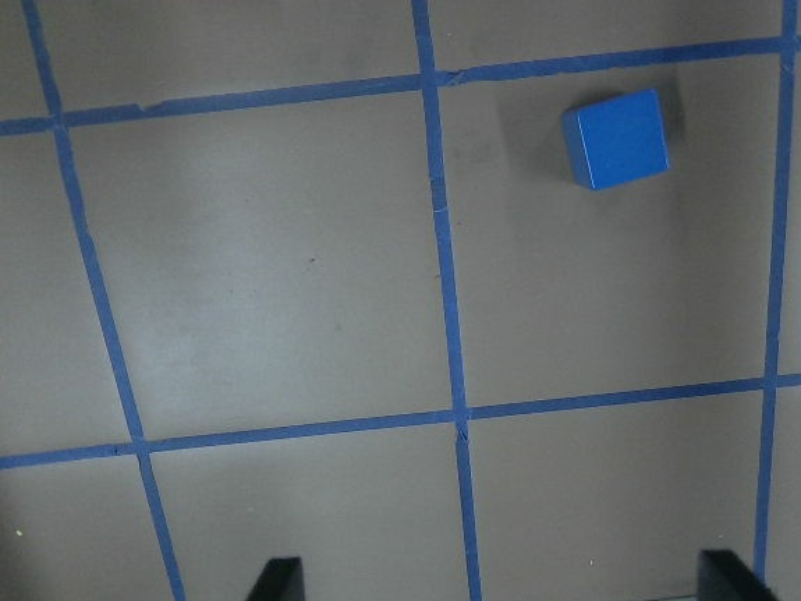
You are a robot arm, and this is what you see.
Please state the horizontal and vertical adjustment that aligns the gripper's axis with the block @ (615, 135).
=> right 3.5 in / up 5.9 in
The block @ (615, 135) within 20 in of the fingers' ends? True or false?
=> true
